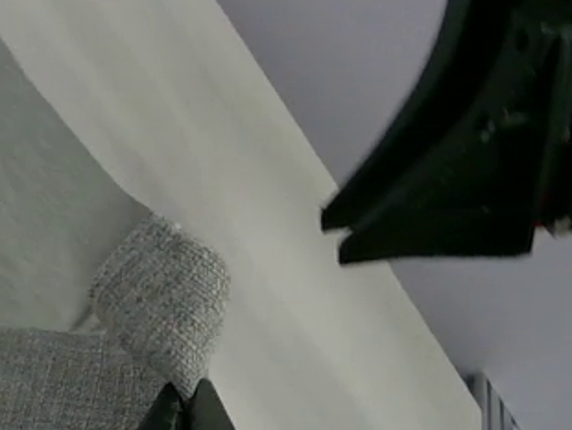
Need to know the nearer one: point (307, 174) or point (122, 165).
Point (122, 165).

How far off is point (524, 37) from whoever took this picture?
Approx. 11.2 inches.

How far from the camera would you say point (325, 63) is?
Approx. 29.5 inches.

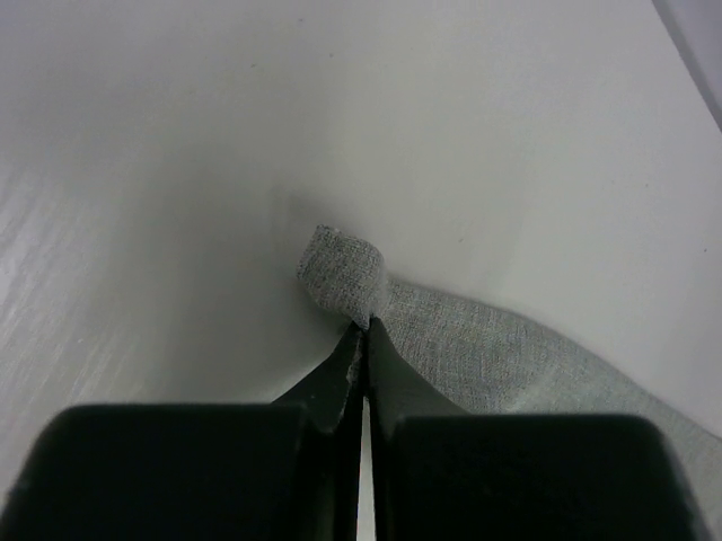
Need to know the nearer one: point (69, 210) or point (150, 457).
Point (150, 457).

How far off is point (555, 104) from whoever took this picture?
Approx. 7.4 inches.

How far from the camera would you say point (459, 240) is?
Approx. 6.7 inches.

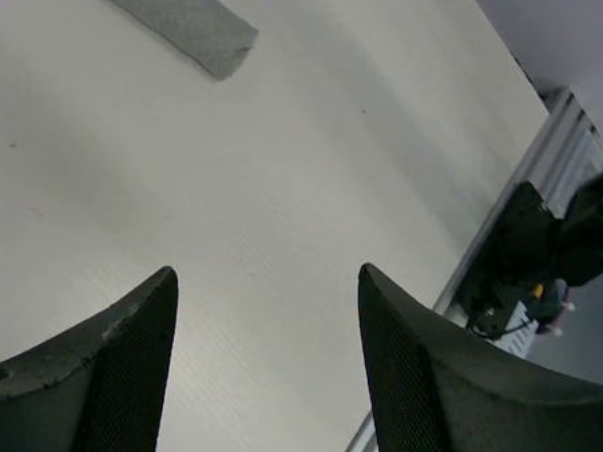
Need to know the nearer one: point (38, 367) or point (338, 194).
Point (38, 367).

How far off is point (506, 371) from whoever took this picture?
Approx. 3.1 inches.

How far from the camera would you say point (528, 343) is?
Approx. 23.6 inches.

